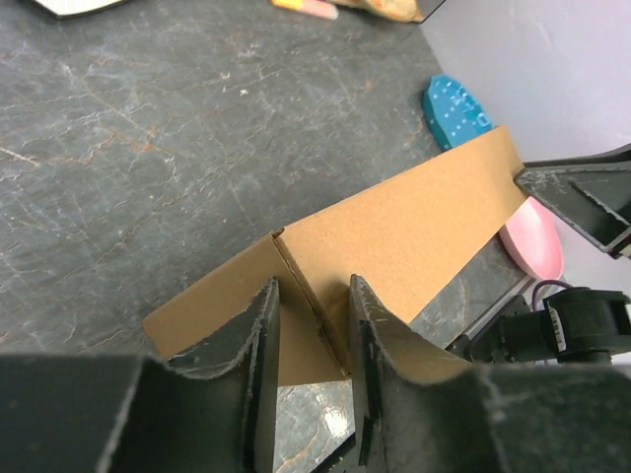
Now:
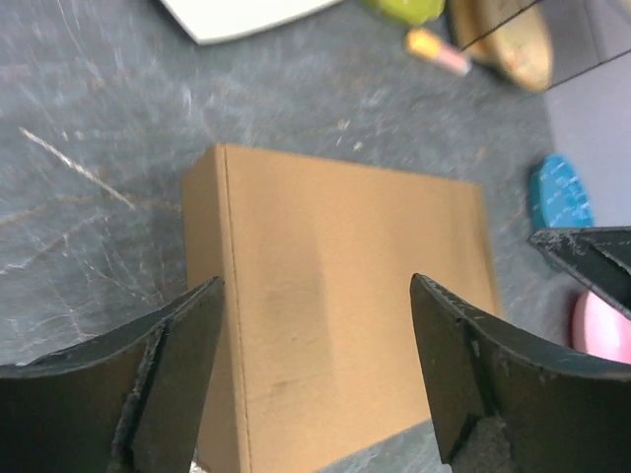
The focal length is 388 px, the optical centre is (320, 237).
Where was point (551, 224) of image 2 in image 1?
[453, 134]
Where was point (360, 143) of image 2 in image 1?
[245, 89]
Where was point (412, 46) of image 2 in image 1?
[277, 1]
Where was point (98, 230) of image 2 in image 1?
[10, 187]
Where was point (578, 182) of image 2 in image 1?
[470, 97]
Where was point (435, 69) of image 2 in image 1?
[305, 19]
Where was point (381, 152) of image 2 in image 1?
[267, 94]
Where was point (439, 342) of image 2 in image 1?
on the gripper
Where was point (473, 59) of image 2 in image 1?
[341, 3]
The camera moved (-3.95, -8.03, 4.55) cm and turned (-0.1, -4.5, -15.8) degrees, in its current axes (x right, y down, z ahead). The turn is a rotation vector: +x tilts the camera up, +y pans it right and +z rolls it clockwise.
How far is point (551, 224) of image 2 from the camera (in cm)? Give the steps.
Same point in image 1: (453, 134)
Lens distortion: small
Without the rotation = (453, 134) rotated by (0.1, 4.5, 15.8) degrees = (512, 176)
Disparity in y = 176 - 224 = -48 px
Pixels from centre = 176 - 237 = -61 px
Depth = (focal length * move down - pixels from centre * move ahead) / disparity = (388 * (-8.03) - (-61) * 4.55) / (-48) = (-3115.64 - (-277.55)) / (-48) = -2838.09 / (-48) = 59.1 cm
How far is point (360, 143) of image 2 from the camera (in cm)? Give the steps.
Same point in image 1: (245, 89)
Lens distortion: small
Without the rotation = (245, 89) rotated by (0.1, 4.5, 15.8) degrees = (318, 79)
Disparity in y = 79 - 143 = -64 px
Pixels from centre = 79 - 237 = -158 px
Depth = (focal length * move down - pixels from centre * move ahead) / disparity = (388 * (-8.03) - (-158) * 4.55) / (-64) = (-3115.64 - (-718.9)) / (-64) = -2396.74 / (-64) = 37.4 cm
